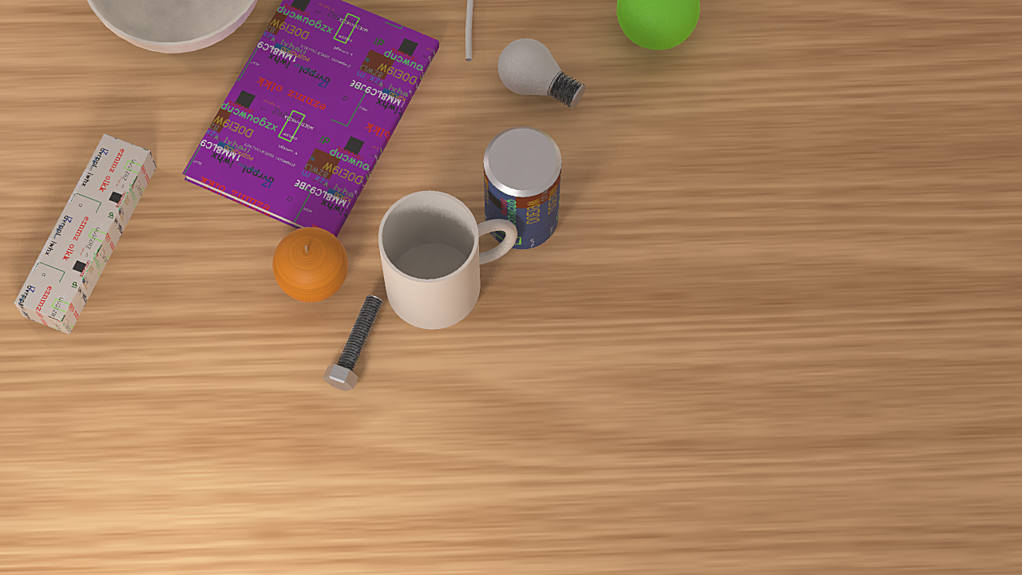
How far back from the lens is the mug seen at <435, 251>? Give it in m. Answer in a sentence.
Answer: Measured from the camera, the mug seen at <435, 251> is 1.72 m away.
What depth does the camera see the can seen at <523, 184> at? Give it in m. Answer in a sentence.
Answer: From the lens, the can seen at <523, 184> is about 1.61 m away.
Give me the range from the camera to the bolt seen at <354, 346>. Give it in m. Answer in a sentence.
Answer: The depth of the bolt seen at <354, 346> is 1.67 m.
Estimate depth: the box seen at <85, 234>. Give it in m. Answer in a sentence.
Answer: The range from the camera to the box seen at <85, 234> is 1.69 m.
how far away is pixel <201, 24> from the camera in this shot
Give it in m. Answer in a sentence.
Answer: Pixel <201, 24> sits 1.80 m from the camera.
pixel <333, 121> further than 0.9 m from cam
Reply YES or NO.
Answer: YES.
